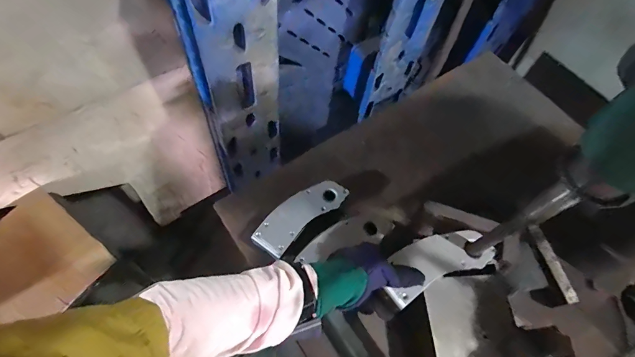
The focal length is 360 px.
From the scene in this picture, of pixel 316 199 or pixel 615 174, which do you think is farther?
pixel 316 199

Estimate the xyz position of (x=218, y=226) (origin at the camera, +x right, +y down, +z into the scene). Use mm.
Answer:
(-363, 176, 1320)

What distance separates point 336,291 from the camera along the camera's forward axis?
1.466 ft

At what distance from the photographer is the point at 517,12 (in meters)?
1.070

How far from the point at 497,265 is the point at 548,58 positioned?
1069 millimetres

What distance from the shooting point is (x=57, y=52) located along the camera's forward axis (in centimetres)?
61.6

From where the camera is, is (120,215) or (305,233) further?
(120,215)

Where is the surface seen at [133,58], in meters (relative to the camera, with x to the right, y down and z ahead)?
(-0.364, -0.238, 0.706)

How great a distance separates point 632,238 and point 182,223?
120.9 cm

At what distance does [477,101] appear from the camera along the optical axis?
0.808 meters

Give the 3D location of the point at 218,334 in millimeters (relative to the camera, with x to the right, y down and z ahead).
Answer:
(-99, 156, 362)

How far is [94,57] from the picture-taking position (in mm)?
648

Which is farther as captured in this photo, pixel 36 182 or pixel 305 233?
pixel 36 182

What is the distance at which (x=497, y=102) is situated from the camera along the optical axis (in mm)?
809

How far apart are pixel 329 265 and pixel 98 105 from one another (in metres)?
0.621

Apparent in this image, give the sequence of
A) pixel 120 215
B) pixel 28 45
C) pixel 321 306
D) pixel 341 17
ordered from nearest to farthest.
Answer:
pixel 321 306 < pixel 28 45 < pixel 341 17 < pixel 120 215

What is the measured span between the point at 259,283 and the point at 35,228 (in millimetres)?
637

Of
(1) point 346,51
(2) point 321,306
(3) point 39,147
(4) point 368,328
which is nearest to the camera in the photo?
(2) point 321,306

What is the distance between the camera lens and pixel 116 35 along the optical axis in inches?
25.24

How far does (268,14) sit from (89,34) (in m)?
0.321

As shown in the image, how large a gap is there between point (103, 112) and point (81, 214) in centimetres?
48.6

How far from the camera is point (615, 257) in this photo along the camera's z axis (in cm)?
53.8

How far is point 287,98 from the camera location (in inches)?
41.22
